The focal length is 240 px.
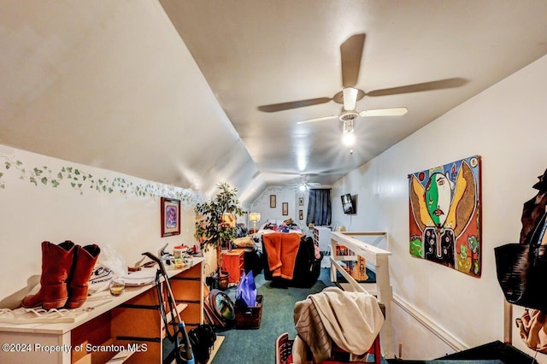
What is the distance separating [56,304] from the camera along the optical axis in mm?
1138

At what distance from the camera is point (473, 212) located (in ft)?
6.51

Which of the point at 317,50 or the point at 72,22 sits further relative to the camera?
the point at 317,50

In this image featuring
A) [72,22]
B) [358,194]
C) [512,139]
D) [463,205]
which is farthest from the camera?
[358,194]

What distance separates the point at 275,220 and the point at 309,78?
24.2 feet

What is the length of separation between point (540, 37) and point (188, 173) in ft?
10.4

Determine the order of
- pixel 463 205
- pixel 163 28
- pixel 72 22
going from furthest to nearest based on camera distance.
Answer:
pixel 463 205, pixel 163 28, pixel 72 22

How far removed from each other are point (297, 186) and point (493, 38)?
7656 millimetres

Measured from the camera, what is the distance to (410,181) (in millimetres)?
2938

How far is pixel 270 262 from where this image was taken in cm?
430

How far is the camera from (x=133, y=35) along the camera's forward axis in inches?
48.5

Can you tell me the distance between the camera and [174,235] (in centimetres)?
298

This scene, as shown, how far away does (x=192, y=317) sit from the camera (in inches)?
96.2

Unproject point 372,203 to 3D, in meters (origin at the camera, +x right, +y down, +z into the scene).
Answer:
(1.80, 0.40, 4.37)

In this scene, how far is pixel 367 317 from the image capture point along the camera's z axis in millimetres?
1222

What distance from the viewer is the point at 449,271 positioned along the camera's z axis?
2.26m

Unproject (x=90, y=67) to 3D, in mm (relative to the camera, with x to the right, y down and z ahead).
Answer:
(-927, -577, 1212)

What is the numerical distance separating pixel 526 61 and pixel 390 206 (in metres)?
2.37

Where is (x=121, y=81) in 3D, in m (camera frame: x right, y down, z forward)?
(-0.89, -0.59, 1.40)

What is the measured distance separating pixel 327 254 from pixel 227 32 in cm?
625

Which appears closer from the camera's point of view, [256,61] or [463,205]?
[256,61]

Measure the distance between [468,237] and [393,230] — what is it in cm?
143
